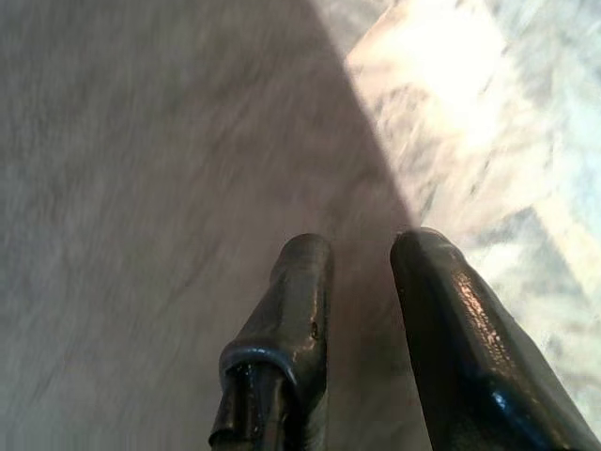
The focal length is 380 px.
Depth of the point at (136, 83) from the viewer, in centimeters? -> roughly 14.0 cm
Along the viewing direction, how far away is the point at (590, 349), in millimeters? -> roughly 595 mm
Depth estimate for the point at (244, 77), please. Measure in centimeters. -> roughly 14.0 cm
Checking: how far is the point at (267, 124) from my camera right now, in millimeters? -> roughly 135 mm
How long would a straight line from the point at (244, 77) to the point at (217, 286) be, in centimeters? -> roughly 7.6 cm
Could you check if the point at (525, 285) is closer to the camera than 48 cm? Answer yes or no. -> no
